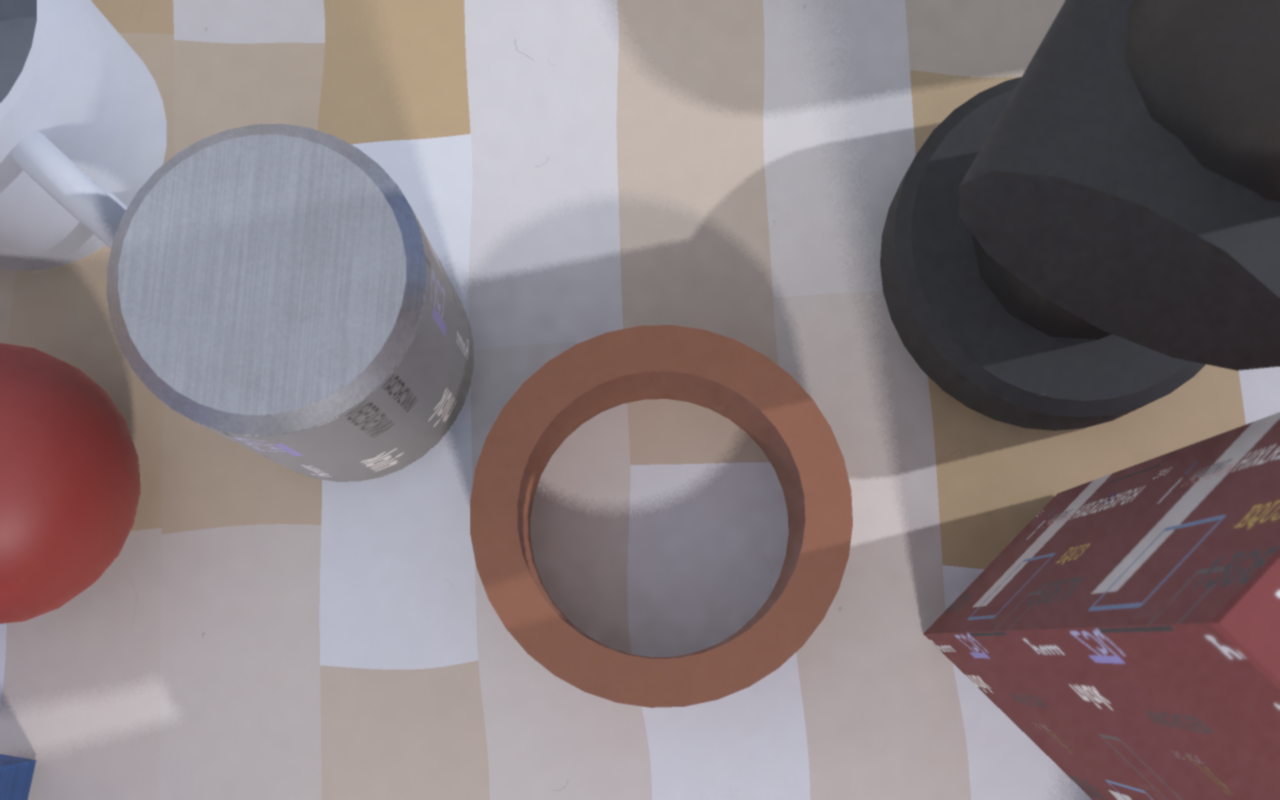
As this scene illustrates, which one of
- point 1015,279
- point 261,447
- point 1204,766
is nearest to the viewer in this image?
point 1204,766

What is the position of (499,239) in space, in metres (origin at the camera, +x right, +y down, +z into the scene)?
(-0.043, -0.049, 0.467)

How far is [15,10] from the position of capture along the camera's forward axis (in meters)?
0.47

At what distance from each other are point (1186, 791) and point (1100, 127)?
0.464ft

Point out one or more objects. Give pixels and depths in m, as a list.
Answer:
- can (291, 303): 0.351 m

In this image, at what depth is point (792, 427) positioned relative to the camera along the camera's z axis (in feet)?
1.34

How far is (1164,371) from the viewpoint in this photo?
425 millimetres

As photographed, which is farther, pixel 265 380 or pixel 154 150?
pixel 154 150

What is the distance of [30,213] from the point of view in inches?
16.59

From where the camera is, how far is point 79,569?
1.337 feet

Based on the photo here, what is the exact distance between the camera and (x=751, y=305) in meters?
0.46

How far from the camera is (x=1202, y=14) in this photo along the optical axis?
0.27 m

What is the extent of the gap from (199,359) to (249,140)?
0.172ft

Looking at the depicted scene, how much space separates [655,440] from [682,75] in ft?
0.37

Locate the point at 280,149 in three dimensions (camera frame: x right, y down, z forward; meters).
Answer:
(-0.083, -0.058, 0.357)

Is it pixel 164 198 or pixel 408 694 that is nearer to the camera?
pixel 164 198

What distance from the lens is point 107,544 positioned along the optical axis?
412 mm

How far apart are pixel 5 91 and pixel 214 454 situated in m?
0.13
